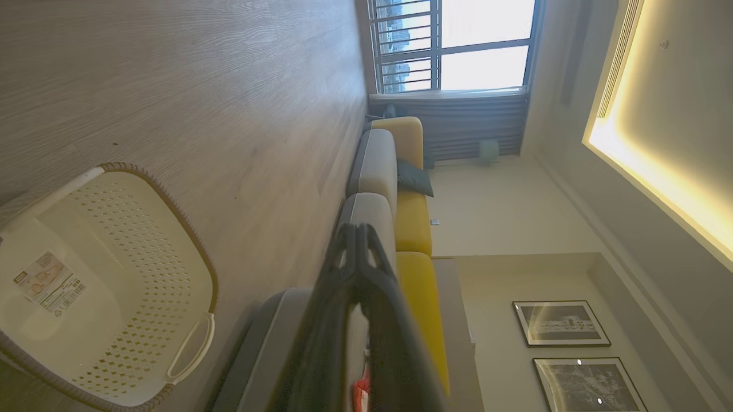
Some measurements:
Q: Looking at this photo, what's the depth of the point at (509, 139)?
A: It's roughly 13.4 ft from the lens.
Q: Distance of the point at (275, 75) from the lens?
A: Maybe 3.7 ft.
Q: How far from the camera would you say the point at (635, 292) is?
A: Somewhere near 7.7 ft.
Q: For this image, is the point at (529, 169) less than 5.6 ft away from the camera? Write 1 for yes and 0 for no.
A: 0
